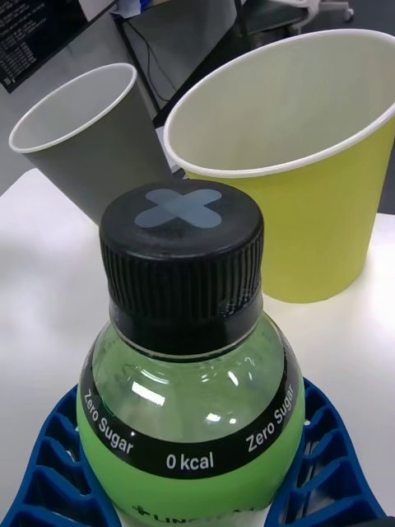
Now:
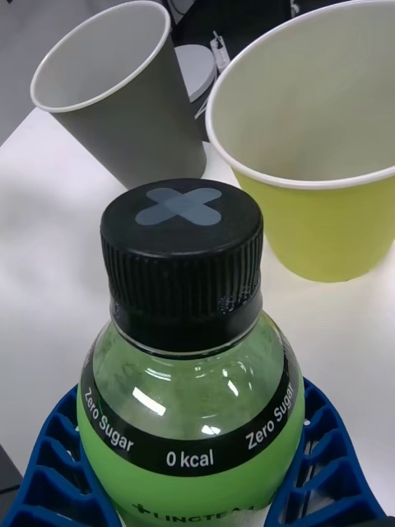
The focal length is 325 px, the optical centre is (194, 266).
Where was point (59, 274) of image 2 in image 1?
[35, 322]
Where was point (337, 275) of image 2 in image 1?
[318, 291]
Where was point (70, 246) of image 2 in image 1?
[48, 293]
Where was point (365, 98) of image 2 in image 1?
[318, 119]
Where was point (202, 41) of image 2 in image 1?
hidden
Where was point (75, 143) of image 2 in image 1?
[58, 199]
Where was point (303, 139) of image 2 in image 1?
[268, 166]
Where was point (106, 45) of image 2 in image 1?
[84, 103]
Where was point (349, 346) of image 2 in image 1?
[340, 366]
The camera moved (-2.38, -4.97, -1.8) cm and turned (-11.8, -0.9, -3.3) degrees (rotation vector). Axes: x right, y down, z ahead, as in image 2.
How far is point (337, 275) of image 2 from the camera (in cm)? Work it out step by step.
Same point in image 1: (318, 291)
Lens distortion: small
Without the rotation = (318, 291) rotated by (11.8, 0.9, 3.3) degrees = (325, 231)
Disparity in y = 231 - 275 = -44 px
Pixels from centre = 231 - 266 = -35 px
Depth = (focal length * move down - pixels from centre * move ahead) / disparity = (325 * (-4.97) - (-35) * (-1.8)) / (-44) = (-1615.25 - 63) / (-44) = -1678.25 / (-44) = 38.1 cm
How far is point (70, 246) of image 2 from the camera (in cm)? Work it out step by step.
Same point in image 1: (48, 293)
Lens distortion: small
Without the rotation = (48, 293) rotated by (11.8, 0.9, 3.3) degrees = (54, 218)
Disparity in y = 218 - 246 = -28 px
Pixels from centre = 218 - 266 = -48 px
Depth = (focal length * move down - pixels from centre * move ahead) / disparity = (325 * (-4.97) - (-48) * (-1.8)) / (-28) = (-1615.25 - 86.4) / (-28) = -1701.65 / (-28) = 60.8 cm
